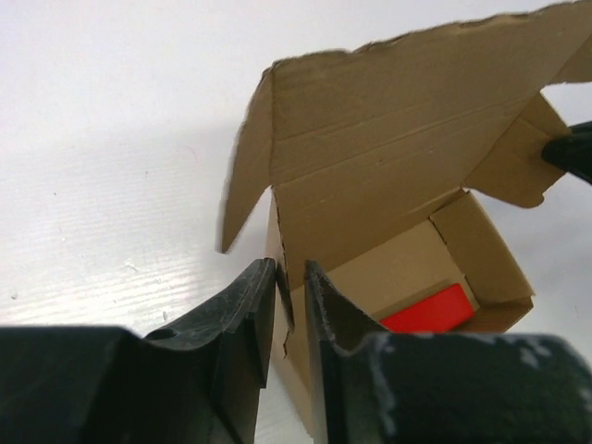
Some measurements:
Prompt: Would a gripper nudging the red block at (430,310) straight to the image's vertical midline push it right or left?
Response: left

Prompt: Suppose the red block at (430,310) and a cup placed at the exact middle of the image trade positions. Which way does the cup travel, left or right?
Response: right

